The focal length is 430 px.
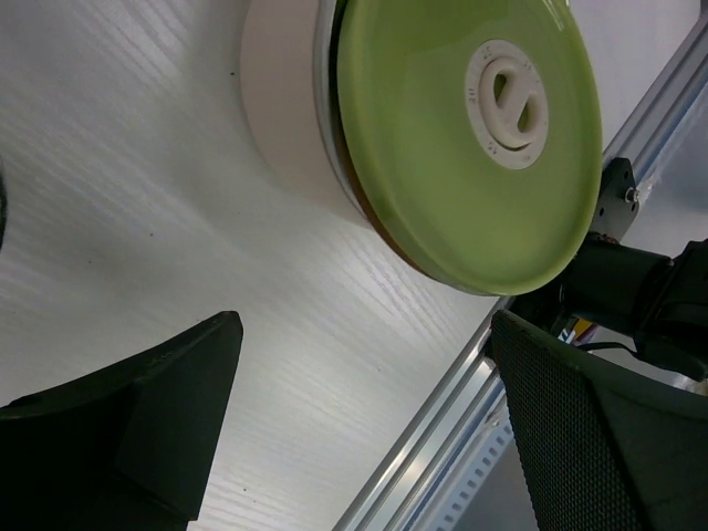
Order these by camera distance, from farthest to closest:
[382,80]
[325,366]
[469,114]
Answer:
1. [325,366]
2. [469,114]
3. [382,80]

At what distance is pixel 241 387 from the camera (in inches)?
7.78

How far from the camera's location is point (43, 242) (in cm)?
13.7

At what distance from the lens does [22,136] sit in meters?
0.126

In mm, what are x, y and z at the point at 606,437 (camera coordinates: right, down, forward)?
(45, 31, 78)

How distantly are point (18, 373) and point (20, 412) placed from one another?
104mm

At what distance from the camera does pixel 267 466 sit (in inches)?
8.74

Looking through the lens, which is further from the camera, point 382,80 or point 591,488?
point 382,80

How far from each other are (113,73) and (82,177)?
34mm

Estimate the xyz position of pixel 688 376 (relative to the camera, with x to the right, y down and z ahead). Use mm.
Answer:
(197, 66, 256)

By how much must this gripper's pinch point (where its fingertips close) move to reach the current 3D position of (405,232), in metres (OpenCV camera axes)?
(0.012, -0.028, -0.028)

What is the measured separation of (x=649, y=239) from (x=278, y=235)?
423 mm

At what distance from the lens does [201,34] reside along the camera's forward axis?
0.478ft

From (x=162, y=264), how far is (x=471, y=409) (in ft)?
0.838

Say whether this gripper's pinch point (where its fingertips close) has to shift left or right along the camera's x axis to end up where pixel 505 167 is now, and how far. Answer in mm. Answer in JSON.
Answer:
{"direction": "right", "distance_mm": 48}

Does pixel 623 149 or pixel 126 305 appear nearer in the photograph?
pixel 126 305

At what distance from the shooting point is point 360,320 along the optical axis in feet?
0.756

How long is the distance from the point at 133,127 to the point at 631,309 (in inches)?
11.82

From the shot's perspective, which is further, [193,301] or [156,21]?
[193,301]

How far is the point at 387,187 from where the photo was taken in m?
0.116

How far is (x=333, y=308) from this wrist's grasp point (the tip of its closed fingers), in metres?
0.069

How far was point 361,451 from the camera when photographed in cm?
26.5

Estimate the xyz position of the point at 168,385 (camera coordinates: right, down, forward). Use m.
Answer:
(-0.043, 0.027, 0.096)

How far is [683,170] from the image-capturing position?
1.437 ft

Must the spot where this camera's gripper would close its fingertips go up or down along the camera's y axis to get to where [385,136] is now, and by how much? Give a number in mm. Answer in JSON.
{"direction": "up", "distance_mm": 54}

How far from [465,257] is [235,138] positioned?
3.77 inches

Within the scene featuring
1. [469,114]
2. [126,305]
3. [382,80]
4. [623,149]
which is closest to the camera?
[382,80]
